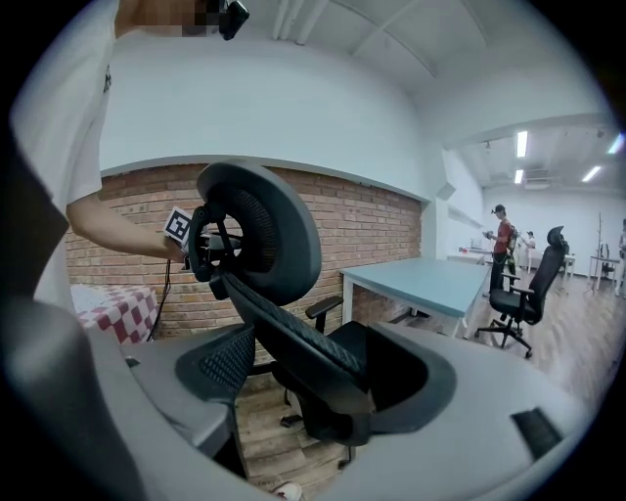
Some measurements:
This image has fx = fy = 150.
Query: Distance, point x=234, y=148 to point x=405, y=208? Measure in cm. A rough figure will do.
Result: 154 cm
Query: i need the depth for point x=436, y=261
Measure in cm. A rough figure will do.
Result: 117 cm
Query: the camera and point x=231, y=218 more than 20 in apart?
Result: yes
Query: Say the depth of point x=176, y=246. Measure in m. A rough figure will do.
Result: 0.27 m
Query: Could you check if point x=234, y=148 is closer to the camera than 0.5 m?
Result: no
